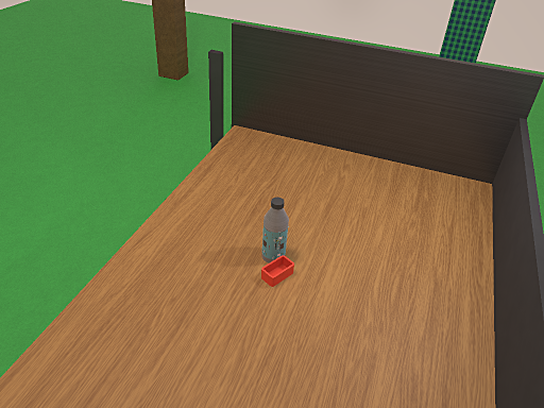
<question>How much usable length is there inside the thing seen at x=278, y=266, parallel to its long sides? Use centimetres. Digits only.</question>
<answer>6.5</answer>
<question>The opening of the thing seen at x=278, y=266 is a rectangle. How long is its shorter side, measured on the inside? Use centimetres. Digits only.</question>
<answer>3.3</answer>
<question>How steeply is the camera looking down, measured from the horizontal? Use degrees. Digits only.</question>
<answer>37</answer>
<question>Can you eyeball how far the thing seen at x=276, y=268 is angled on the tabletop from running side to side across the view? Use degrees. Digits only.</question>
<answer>43</answer>
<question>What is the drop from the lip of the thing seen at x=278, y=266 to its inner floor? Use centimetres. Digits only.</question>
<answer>2.5</answer>
